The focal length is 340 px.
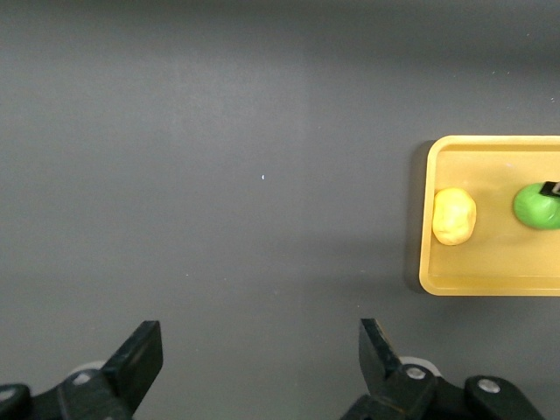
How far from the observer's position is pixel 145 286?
0.601m

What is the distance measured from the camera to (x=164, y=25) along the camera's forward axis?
53.3 cm

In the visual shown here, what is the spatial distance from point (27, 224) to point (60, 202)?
74mm

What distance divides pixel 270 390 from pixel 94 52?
658mm

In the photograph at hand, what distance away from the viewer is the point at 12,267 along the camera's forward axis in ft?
1.969

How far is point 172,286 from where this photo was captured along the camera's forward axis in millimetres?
600

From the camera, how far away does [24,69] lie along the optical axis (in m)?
0.547

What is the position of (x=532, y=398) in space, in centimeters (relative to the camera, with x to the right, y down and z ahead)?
(45.8, 33.9, 61.8)

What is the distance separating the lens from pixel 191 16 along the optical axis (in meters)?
0.530

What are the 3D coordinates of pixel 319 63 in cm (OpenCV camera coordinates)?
(5.9, -23.9, 53.8)

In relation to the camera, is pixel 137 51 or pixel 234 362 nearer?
pixel 137 51

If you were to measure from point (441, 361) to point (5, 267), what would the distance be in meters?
0.802

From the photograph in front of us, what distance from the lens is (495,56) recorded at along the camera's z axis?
0.530 metres

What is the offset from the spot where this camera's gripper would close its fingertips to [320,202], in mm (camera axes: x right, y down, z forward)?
(74, -81, 407)

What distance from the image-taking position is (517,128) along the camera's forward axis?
1.788 feet

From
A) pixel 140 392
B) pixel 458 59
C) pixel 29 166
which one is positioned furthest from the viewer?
pixel 29 166

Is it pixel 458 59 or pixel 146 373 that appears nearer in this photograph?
pixel 146 373

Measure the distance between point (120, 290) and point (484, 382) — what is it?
0.620m

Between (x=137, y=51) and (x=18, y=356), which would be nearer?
(x=137, y=51)

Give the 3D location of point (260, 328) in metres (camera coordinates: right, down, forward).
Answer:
(-0.040, 0.206, 0.609)

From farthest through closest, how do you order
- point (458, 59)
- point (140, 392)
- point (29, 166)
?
point (29, 166), point (458, 59), point (140, 392)

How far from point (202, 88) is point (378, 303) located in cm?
47.0

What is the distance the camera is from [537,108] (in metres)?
0.540

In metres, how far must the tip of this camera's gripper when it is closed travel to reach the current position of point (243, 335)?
0.478

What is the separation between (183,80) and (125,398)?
1.712 feet

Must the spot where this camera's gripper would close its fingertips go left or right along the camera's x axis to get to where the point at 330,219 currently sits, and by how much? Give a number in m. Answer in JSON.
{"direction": "right", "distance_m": 0.091}

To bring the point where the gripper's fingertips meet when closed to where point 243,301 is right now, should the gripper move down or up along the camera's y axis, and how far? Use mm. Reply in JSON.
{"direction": "down", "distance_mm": 93}
